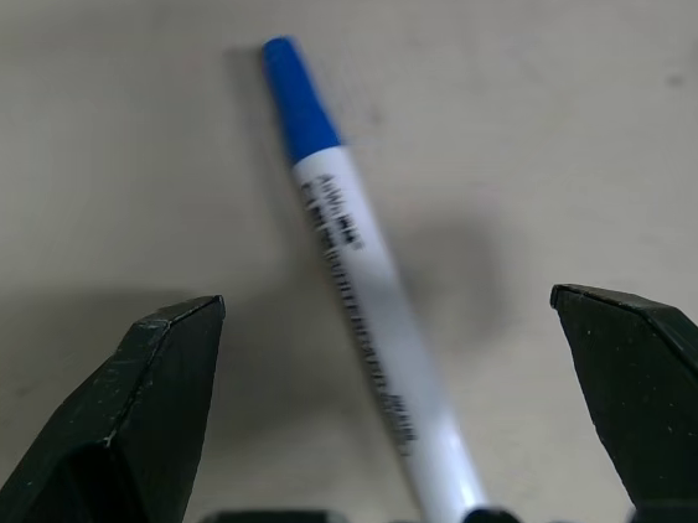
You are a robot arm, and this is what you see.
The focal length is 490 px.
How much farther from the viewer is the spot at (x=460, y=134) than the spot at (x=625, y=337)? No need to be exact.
With the spot at (x=625, y=337) set to zero depth, the spot at (x=460, y=134) sits at 52 millimetres.
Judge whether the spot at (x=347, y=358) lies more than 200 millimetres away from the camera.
no
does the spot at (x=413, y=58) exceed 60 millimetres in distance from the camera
yes
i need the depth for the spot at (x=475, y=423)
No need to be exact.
The distance from the camera to the spot at (x=475, y=423) is 122 millimetres.
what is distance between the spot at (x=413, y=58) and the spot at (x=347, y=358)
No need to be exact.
Measured in 3D, the distance from the spot at (x=413, y=58) to the spot at (x=347, y=358) is 82 millimetres.
